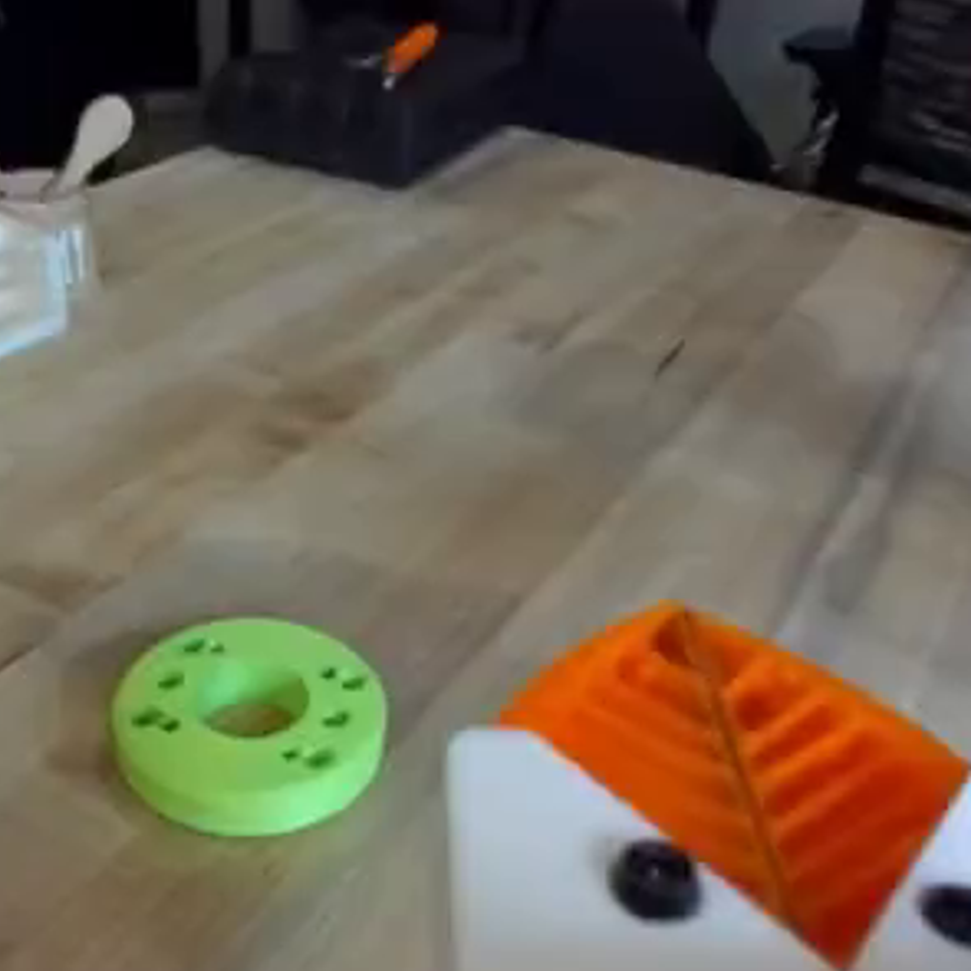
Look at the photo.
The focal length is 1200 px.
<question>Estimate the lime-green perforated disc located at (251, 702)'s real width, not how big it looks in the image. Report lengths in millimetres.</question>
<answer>87 mm or so.</answer>
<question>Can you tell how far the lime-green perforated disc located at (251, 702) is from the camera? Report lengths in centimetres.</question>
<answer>That's 41.4 cm.</answer>
